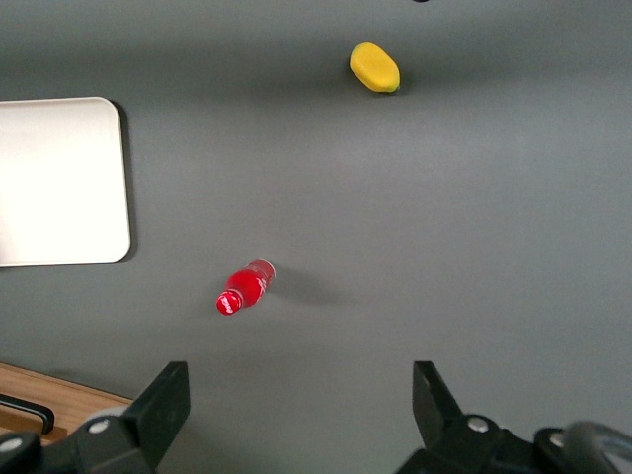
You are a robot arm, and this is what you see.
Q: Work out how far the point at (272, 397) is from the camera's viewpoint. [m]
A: That's 0.653 m.
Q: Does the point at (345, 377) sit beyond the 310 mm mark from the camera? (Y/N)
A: Y.
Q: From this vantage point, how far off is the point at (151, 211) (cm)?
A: Approximately 62.8 cm.
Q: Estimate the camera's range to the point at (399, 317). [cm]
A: I'd say 62.4 cm.
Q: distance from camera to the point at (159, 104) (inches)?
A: Roughly 24.1 in.
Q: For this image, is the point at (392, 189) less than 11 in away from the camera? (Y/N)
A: N.
